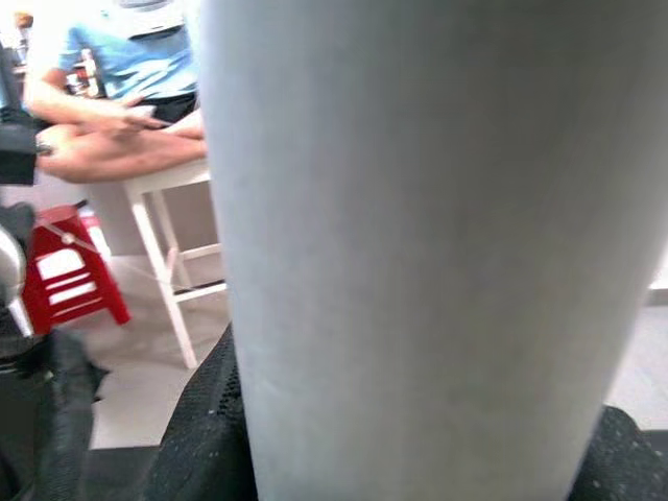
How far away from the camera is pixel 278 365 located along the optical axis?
59 millimetres

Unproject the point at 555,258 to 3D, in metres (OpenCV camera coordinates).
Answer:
(0.025, 0.001, 0.047)

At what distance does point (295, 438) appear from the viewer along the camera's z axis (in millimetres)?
62

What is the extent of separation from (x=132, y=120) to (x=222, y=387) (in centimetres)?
99.8

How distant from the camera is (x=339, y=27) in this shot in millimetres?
42

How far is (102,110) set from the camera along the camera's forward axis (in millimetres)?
907

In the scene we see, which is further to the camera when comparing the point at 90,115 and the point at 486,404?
the point at 90,115

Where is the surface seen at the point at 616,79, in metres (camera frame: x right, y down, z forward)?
(0.027, -0.016, 0.040)

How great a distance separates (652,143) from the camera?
0.140ft

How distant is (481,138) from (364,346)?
28 millimetres

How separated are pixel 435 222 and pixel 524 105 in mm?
14

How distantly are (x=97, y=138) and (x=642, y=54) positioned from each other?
1.037 m

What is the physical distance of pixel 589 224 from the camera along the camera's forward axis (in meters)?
0.046

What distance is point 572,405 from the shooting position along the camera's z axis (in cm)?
5.8

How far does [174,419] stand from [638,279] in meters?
0.066

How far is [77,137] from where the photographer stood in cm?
89.7

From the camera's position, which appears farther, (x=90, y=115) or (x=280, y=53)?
(x=90, y=115)

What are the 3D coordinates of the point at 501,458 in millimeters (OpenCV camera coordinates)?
(24, 30, 59)

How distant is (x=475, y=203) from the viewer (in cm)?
4.4
